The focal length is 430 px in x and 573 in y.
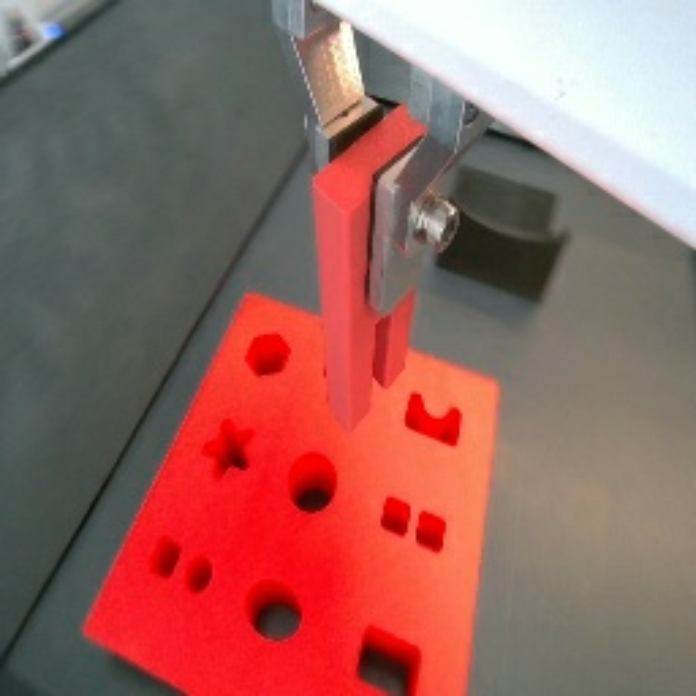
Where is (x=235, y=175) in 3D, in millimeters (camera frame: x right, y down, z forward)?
(-120, -151, 487)

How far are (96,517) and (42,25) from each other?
499 mm

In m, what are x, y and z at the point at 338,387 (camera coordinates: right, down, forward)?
(-0.001, 0.011, 0.171)

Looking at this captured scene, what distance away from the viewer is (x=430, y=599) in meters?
0.272

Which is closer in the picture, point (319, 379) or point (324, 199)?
point (324, 199)

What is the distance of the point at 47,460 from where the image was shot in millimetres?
326

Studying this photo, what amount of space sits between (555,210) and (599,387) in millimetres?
202

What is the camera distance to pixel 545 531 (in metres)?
0.344

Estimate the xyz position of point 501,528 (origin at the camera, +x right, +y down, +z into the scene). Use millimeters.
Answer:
(132, 109, 345)

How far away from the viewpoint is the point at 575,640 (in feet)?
1.008

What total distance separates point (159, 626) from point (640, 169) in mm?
294

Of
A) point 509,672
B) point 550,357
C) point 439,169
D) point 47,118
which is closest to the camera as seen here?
point 439,169

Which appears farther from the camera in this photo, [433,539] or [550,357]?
[550,357]

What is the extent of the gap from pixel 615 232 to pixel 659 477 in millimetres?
250

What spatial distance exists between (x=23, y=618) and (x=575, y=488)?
0.437 meters

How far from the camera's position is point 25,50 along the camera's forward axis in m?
0.486

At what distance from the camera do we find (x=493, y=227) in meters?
0.430

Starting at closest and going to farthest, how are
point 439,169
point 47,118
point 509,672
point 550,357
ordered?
1. point 439,169
2. point 509,672
3. point 47,118
4. point 550,357

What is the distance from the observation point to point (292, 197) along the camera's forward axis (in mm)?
536

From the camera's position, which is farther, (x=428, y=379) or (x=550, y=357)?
(x=550, y=357)

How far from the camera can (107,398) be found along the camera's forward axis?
0.363 meters

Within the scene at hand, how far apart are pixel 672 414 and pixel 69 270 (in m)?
0.551

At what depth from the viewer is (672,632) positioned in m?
0.311
